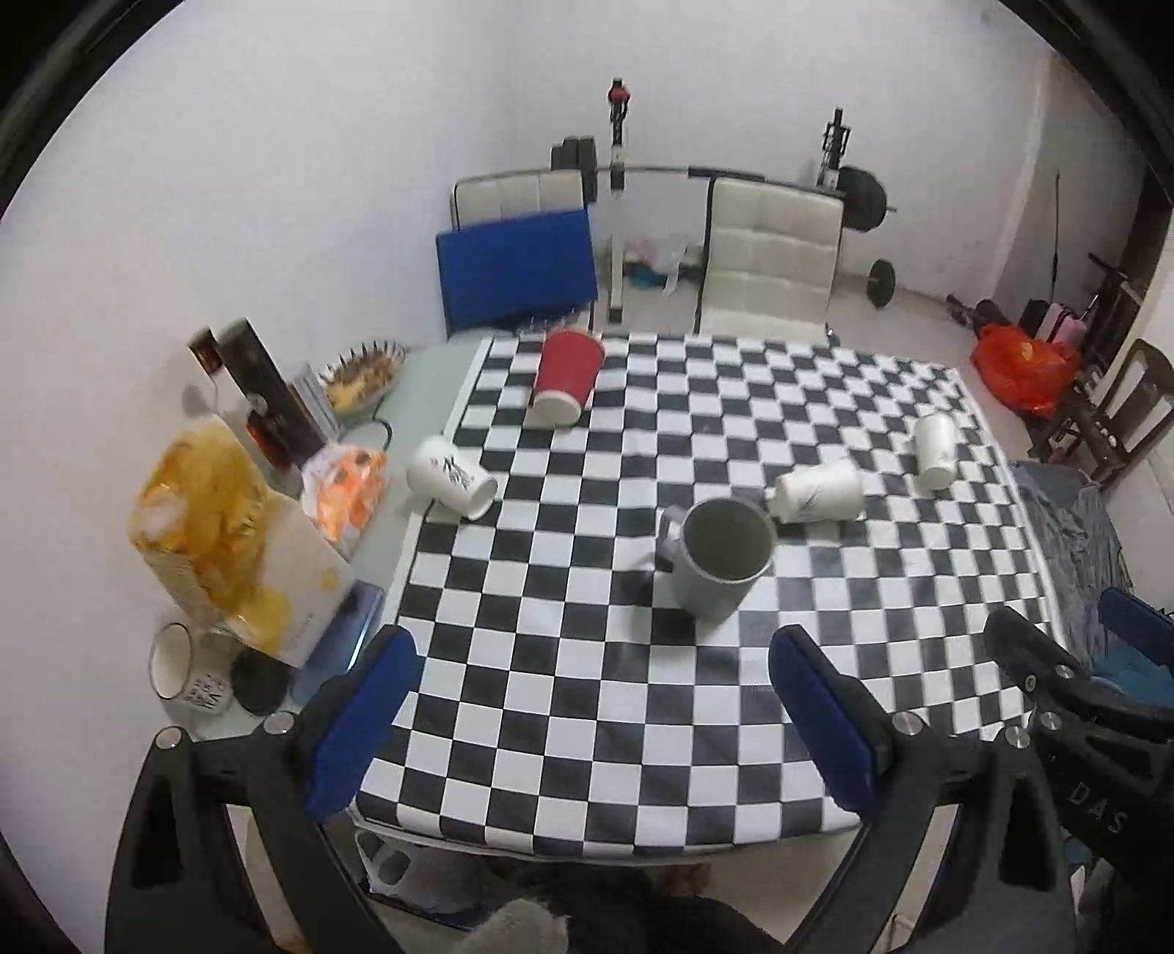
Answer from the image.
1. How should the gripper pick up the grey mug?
Close the jaws gently around its sides or handle and keep it upright in case there is something in it.
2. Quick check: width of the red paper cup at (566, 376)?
0.077m.
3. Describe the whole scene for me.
A table with a black and white cloth stands in a room with pale walls, and several cups are scattered across it. Packets and other odds and ends are crowded along the left side. Behind the table are two pale chairs and a barbell on a rack.
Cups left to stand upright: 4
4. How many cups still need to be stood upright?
4 cups
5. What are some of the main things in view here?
Cups, a mug, a checkered tablecloth, chairs and a barbell
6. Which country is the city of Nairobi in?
Nairobi is in Kenya.
